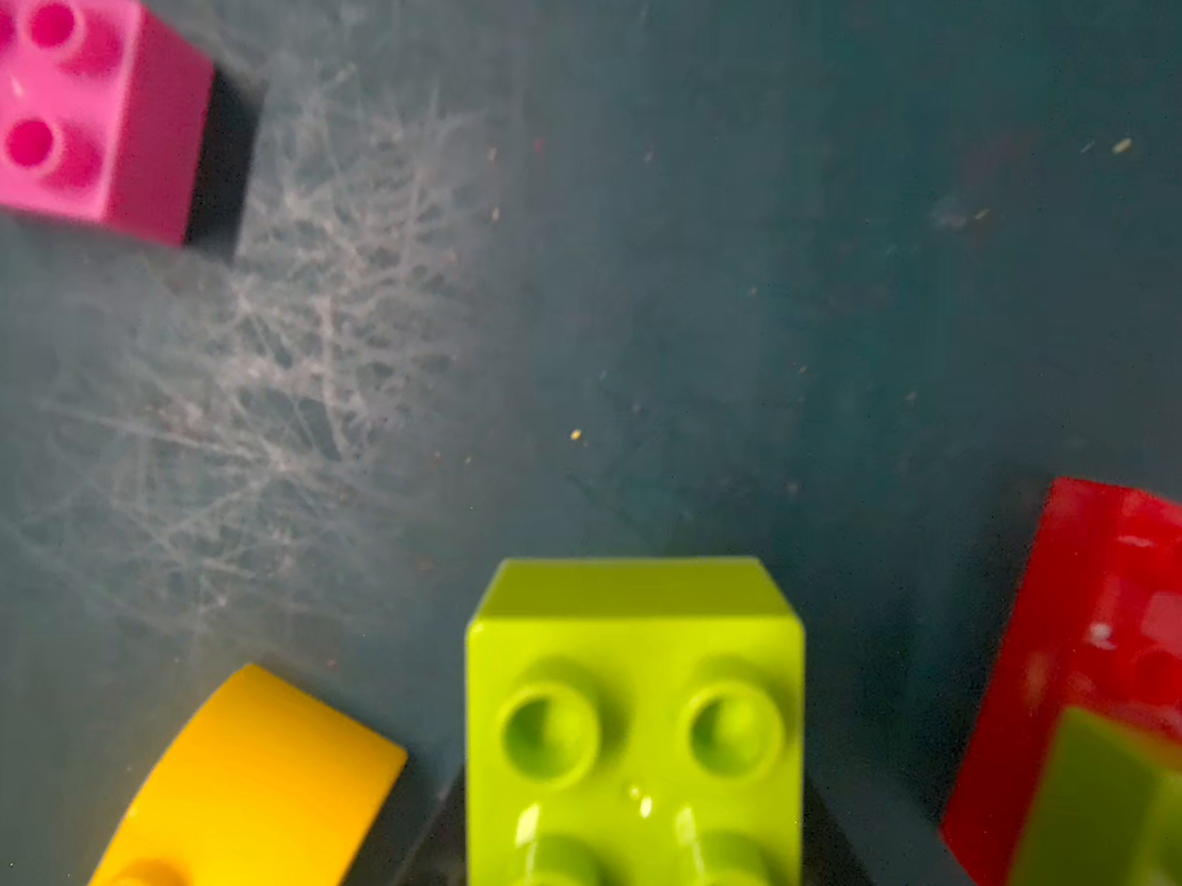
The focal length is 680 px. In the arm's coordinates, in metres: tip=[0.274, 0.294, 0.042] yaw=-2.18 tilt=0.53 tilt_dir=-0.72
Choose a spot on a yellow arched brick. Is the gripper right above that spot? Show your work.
Yellow arched brick: at (247, 829)
Spot straight below the gripper: (615, 776)
Offset right in the image ≈ -0.054 m
Offset up in the image ≈ -0.011 m
Image right, in the arm's axes = (cos(yaw), sin(yaw)) = (cos(-2.18), sin(-2.18)) = (-0.572, -0.820)
Image up, in the arm's axes = (-sin(yaw), cos(yaw)) = (0.820, -0.572)
Move = offset right · image right + offset up · image up = -0.054 · (-0.572, -0.820) + (-0.011) · (0.820, -0.572) = (0.022, 0.051) m
Goal = tip + move = (0.274, 0.294) + (0.022, 0.051) = (0.296, 0.345) m
Distance to move = √(0.022² + 0.051²) = 0.056 m
Lined up (within 0.02 m)? 0.056 ≥ 0.02, so no
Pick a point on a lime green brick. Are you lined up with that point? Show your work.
Lime green brick: at (633, 771)
Spot straight below the gripper: (615, 776)
Offset right in the image ≈ 0.000 m
Offset up in the image ≈ 0.014 m
Image right, in the arm's axes = (cos(yaw), sin(yaw)) = (cos(-2.18), sin(-2.18)) = (-0.572, -0.820)
Image up, in the arm's axes = (-sin(yaw), cos(yaw)) = (0.820, -0.572)
Move = offset right · image right + offset up · image up = 0.000 · (-0.572, -0.820) + 0.014 · (0.820, -0.572) = (0.011, -0.008) m
Goal = tip + move = (0.274, 0.294) + (0.011, -0.008) = (0.285, 0.286) m
Distance to move = √(0.011² + (-0.008)²) = 0.014 m
Lined up (within 0.02 m)? 0.014 < 0.02, so yes
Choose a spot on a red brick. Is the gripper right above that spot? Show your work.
Red brick: at (1146, 634)
Spot straight below the gripper: (615, 776)
Offset right in the image ≈ 0.081 m
Offset up in the image ≈ 0.017 m
Image right, in the arm's axes = (cos(yaw), sin(yaw)) = (cos(-2.18), sin(-2.18)) = (-0.572, -0.820)
Image up, in the arm's axes = (-sin(yaw), cos(yaw)) = (0.820, -0.572)
Move = offset right · image right + offset up · image up = 0.081 · (-0.572, -0.820) + 0.017 · (0.820, -0.572) = (-0.032, -0.076) m
Goal = tip + move = (0.274, 0.294) + (-0.032, -0.076) = (0.242, 0.218) m
Distance to move = √((-0.032)² + (-0.076)²) = 0.082 m
Lined up (within 0.02 m)? 0.082 ≥ 0.02, so no
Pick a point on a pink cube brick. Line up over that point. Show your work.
Pink cube brick: at (42, 97)
Spot straight below the gripper: (615, 776)
Offset right in the image ≈ -0.087 m
Offset up in the image ≈ 0.092 m
Image right, in the arm's axes = (cos(yaw), sin(yaw)) = (cos(-2.18), sin(-2.18)) = (-0.572, -0.820)
Image up, in the arm's axes = (-sin(yaw), cos(yaw)) = (0.820, -0.572)
Move = offset right · image right + offset up · image up = -0.087 · (-0.572, -0.820) + 0.092 · (0.820, -0.572) = (0.125, 0.019) m
Goal = tip + move = (0.274, 0.294) + (0.125, 0.019) = (0.399, 0.313) m
Distance to move = √(0.125² + 0.019²) = 0.126 m
Lined up already (within 0.02 m)? 0.126 ≥ 0.02, so no
